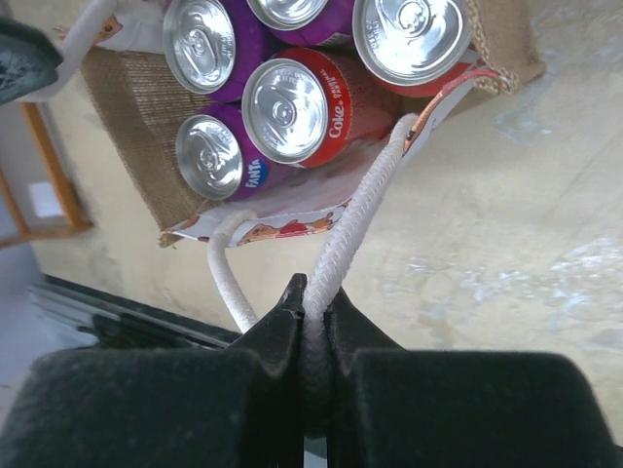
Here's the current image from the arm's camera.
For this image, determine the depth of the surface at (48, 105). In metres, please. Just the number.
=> 0.501
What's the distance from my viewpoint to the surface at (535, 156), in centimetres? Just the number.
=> 25.6
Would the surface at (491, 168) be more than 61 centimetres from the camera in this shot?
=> no
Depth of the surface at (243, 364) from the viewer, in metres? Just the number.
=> 0.036
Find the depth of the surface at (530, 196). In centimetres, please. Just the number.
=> 26.6
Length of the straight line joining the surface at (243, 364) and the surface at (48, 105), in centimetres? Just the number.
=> 61.3
